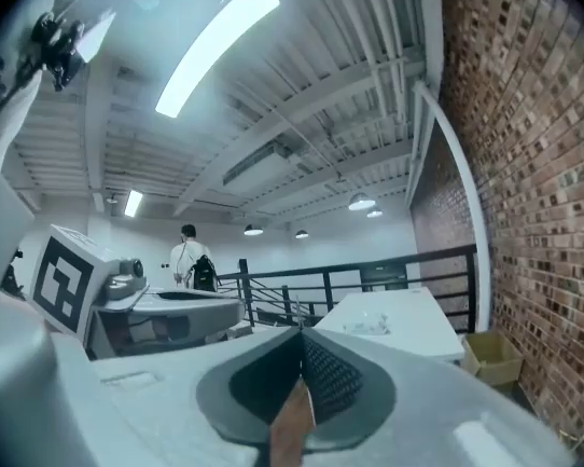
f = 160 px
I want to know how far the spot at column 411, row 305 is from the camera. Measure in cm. 70.0 cm
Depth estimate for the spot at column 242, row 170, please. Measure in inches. 107.2 in
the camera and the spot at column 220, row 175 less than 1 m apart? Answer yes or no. No
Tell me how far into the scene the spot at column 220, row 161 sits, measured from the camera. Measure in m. 2.492 m
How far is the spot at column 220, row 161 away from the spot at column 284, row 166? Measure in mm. 1077 mm
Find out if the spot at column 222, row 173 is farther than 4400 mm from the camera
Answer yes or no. No
